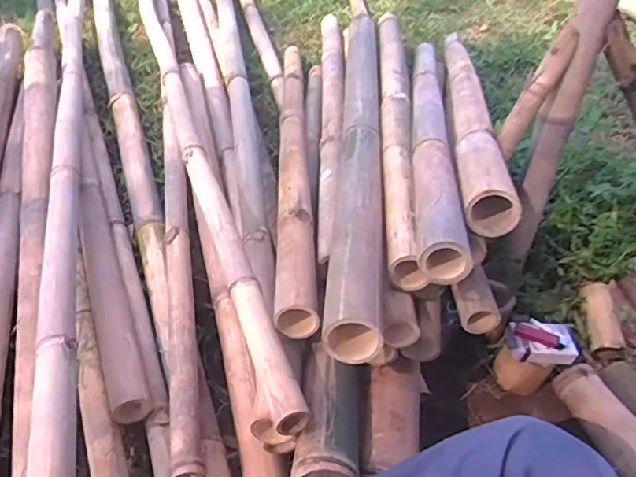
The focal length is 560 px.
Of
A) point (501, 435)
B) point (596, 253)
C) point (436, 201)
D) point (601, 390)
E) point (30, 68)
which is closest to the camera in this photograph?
point (501, 435)

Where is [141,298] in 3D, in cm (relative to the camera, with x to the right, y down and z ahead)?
(-32.1, 10.9, 99.1)

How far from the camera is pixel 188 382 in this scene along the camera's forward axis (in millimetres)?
817

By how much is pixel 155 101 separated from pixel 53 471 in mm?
1131

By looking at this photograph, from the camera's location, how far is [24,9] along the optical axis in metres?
1.938

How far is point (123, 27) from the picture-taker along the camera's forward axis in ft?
6.338

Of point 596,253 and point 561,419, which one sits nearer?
point 561,419

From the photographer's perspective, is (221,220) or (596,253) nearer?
(221,220)

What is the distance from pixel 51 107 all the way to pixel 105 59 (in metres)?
0.425

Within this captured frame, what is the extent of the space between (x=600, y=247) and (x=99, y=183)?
104.0cm

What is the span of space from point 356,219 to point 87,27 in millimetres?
1625

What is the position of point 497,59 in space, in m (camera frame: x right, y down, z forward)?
(0.526, -0.526, 1.703)

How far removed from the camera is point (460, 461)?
55.2 cm

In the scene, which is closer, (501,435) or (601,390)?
(501,435)

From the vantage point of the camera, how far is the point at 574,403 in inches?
36.54

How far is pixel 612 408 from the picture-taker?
0.890 m

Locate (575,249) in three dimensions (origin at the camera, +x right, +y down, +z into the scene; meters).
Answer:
(0.500, 0.023, 1.129)

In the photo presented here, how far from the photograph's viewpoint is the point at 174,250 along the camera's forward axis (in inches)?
40.40

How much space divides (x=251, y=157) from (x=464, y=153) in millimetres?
476

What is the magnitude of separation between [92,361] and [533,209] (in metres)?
0.811

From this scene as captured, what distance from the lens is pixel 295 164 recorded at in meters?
1.030

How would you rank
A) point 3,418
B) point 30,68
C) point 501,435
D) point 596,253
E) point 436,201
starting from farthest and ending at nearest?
point 30,68, point 596,253, point 3,418, point 436,201, point 501,435

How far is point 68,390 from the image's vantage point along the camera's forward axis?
0.712 metres
